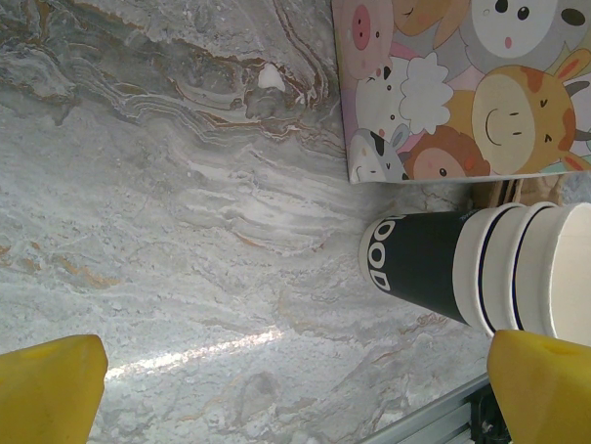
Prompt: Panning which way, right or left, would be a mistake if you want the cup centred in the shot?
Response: left

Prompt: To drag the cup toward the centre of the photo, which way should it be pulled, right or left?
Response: left

